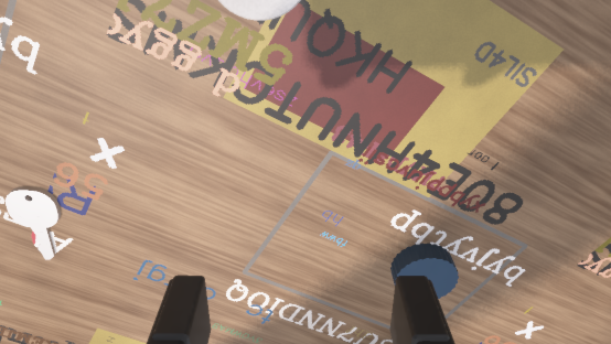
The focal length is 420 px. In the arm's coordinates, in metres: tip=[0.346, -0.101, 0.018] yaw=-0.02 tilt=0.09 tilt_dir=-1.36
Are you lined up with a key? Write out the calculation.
Key: pixel (35, 214)
Going straight down, the gripper lands at: (295, 120)
Error right in the picture ≈ -0.143 m
Error up in the picture ≈ -0.056 m
Picture right, in the arm's axes = (cos(yaw), sin(yaw)) = (cos(-0.02), sin(-0.02)) = (1.000, -0.020)
Picture up, in the arm's axes = (-sin(yaw), cos(yaw)) = (0.020, 1.000)
Move = error right · picture right + error up · picture up = -0.143 · (1.000, -0.020) + (-0.056) · (0.020, 1.000) = (-0.144, -0.053) m
Goal = tip + move = (0.346, -0.101) + (-0.144, -0.053) = (0.202, -0.154) m
Distance to move = √((-0.144)² + (-0.053)²) = 0.153 m
Lined up (within 0.02 m)? 0.153 ≥ 0.02, so no
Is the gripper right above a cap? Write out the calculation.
Cap: pixel (427, 264)
Going straight down, the gripper lands at: (295, 120)
Error right in the picture ≈ 0.075 m
Error up in the picture ≈ -0.090 m
Picture right, in the arm's axes = (cos(yaw), sin(yaw)) = (cos(-0.02), sin(-0.02)) = (1.000, -0.020)
Picture up, in the arm's axes = (-sin(yaw), cos(yaw)) = (0.020, 1.000)
Move = error right · picture right + error up · picture up = 0.075 · (1.000, -0.020) + (-0.090) · (0.020, 1.000) = (0.073, -0.091) m
Goal = tip + move = (0.346, -0.101) + (0.073, -0.091) = (0.419, -0.192) m
Distance to move = √(0.073² + (-0.091)²) = 0.117 m
Lined up (within 0.02 m)? 0.117 ≥ 0.02, so no
